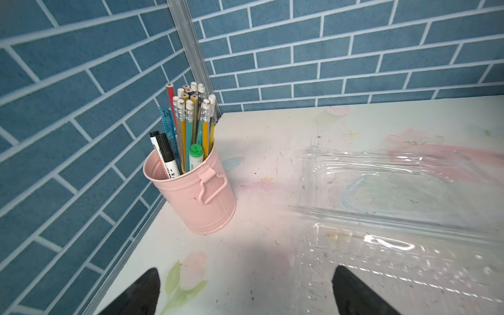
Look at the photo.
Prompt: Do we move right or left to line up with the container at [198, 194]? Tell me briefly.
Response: I'd say left.

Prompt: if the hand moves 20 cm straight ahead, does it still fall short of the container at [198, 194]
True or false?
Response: False

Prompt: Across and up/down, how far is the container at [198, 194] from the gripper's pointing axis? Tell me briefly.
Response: Move the gripper 5.9 cm left and 3.7 cm down.

